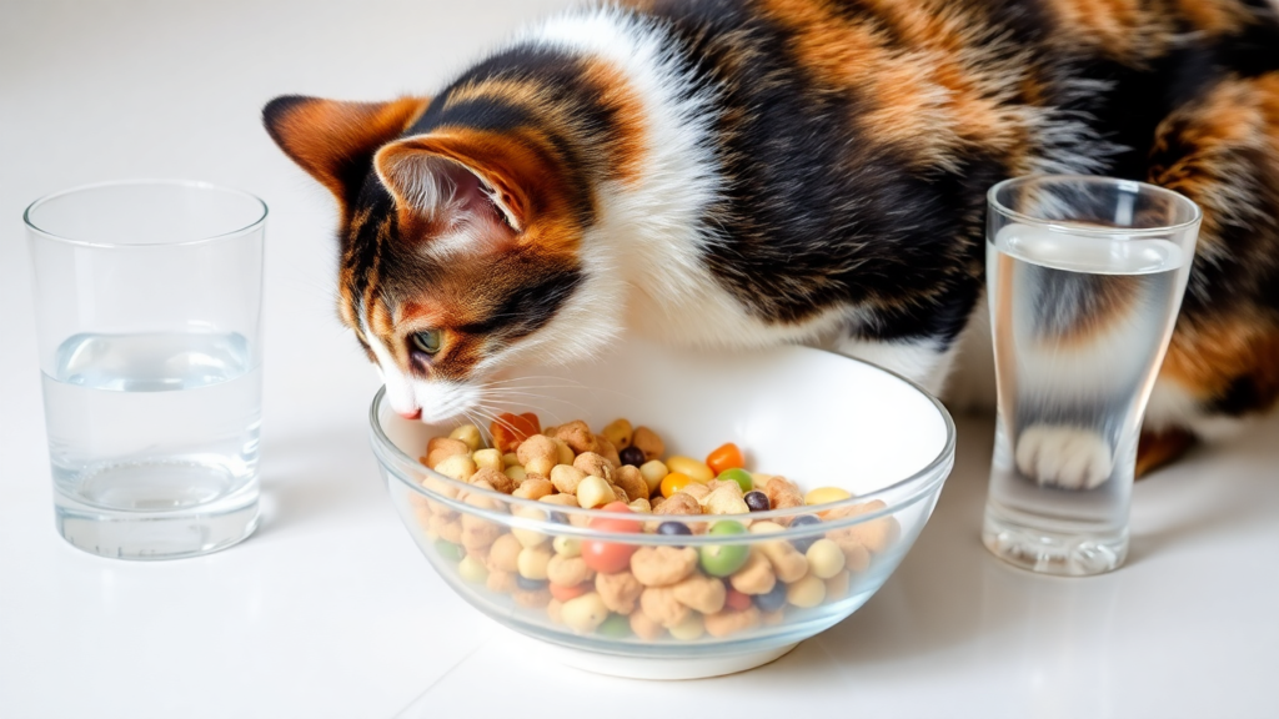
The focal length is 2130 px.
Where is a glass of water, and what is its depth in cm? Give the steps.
Position in the image: (1074, 356)
Endpoints: (1048, 571), (1098, 180)
Size in the image = √((1098 − 1048)² + (571 − 180)²) = 394 px
Real size ≈ 12.7 cm
Distance from the camera = focal length × real size ÷ size in the image = 2130 × 12.7 ÷ 394 = 68.7 cm
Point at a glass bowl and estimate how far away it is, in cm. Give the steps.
Position in the image: (641, 562)
Endpoints: (421, 547), (948, 469)
Size in the image = √((948 − 421)² + (547 − 469)²) = 533 px
Real size ≈ 15.4 cm
Distance from the camera = focal length × real size ÷ size in the image = 2130 × 15.4 ÷ 533 = 61.5 cm
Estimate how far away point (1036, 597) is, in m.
0.688
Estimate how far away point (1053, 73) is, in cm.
73.3
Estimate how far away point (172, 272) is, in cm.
70.2
